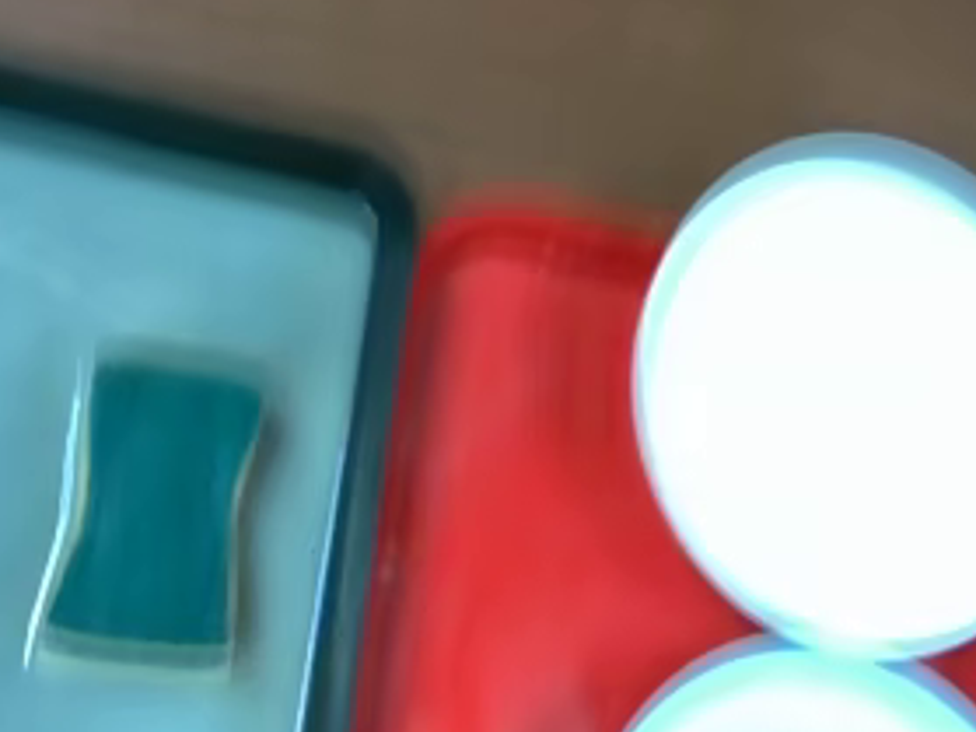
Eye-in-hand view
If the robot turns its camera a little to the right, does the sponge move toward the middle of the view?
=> No.
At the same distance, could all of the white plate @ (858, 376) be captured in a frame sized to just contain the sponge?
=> No.
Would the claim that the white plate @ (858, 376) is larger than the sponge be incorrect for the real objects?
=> No.
